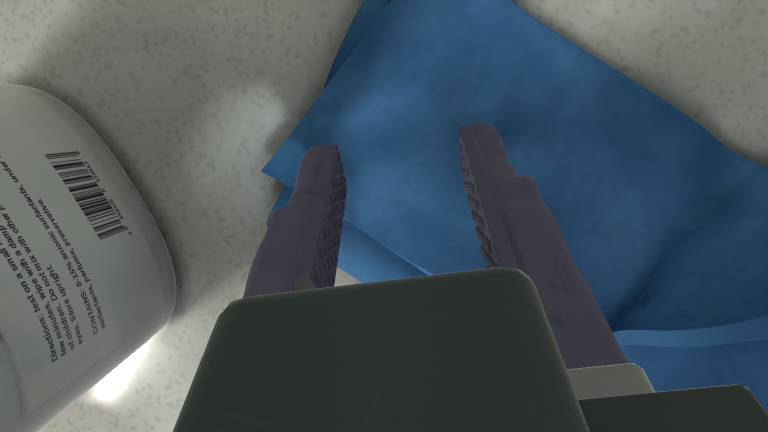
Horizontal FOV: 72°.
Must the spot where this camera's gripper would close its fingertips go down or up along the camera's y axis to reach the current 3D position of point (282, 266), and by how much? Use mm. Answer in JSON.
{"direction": "down", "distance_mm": 29}

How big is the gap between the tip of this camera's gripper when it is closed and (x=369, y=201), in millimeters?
23

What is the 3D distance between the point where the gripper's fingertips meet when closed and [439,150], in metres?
0.02

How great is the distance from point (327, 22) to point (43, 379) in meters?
0.14

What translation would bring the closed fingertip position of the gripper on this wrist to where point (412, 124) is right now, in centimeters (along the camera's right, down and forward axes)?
(0.4, -1.3, 1.3)

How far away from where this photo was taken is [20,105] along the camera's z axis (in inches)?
6.52

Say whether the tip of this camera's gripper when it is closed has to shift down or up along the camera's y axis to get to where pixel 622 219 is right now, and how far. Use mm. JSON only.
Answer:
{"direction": "down", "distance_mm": 20}

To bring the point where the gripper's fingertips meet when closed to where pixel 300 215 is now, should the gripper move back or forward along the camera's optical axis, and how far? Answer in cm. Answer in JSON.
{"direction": "back", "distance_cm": 4.0}

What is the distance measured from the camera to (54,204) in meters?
0.15

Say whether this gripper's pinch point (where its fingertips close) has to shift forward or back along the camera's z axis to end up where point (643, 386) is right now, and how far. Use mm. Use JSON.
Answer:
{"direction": "back", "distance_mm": 96}

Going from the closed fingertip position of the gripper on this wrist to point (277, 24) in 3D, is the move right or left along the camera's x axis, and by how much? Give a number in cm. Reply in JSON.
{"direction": "left", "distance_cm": 4.3}

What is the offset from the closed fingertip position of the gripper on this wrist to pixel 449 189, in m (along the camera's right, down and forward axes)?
(0.018, 0.009, 0.016)

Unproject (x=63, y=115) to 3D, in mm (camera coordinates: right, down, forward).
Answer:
(-111, -35, 182)

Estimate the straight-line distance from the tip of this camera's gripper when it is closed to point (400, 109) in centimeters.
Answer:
2.1

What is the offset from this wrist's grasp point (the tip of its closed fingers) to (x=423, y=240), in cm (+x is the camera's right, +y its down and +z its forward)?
(0.8, 2.7, 1.5)

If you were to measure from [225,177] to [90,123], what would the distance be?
5.4 centimetres

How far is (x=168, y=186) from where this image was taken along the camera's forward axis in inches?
7.87

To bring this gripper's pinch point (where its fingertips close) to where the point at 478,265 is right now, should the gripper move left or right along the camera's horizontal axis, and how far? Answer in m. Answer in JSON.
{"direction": "right", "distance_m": 0.027}

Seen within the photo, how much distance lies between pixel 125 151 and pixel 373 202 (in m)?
0.10

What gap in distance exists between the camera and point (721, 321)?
0.461 feet
